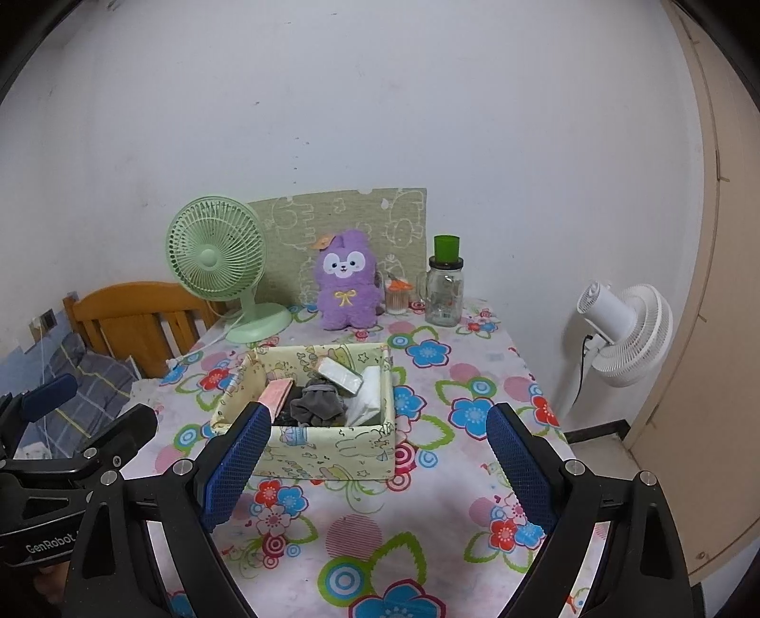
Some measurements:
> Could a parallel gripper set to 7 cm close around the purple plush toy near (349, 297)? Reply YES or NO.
NO
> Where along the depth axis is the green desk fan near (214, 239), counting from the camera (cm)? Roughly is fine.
around 45 cm
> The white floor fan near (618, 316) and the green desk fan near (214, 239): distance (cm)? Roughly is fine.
around 90 cm
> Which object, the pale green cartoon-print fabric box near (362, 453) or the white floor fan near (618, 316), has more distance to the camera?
the white floor fan
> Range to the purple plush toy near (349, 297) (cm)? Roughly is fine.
around 61 cm
